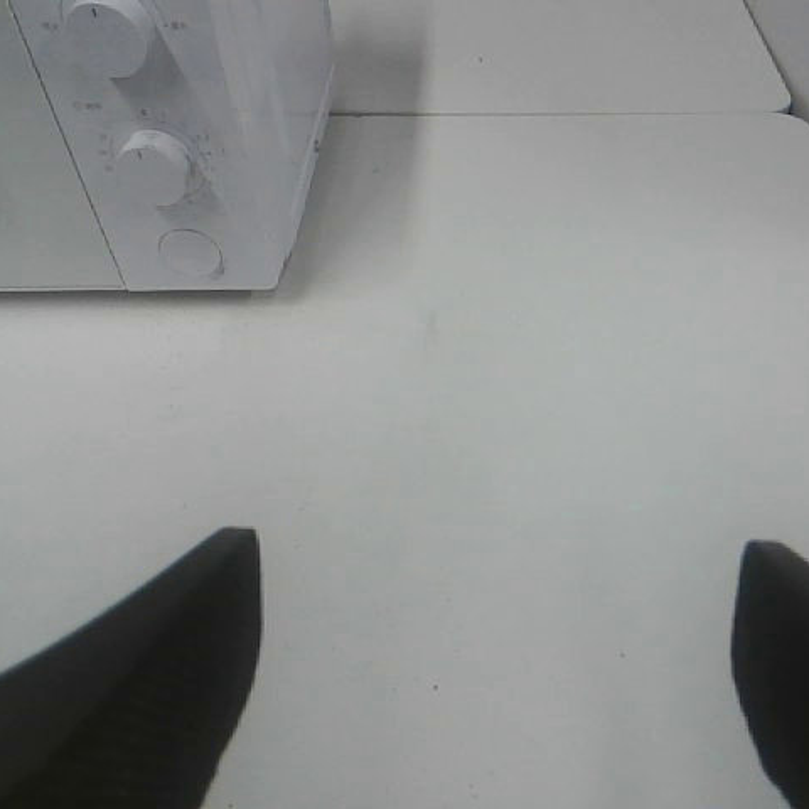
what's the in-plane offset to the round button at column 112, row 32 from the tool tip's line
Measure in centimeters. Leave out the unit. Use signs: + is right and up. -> -16.4, 7.8
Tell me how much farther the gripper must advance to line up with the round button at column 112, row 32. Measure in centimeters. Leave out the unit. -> 29.7
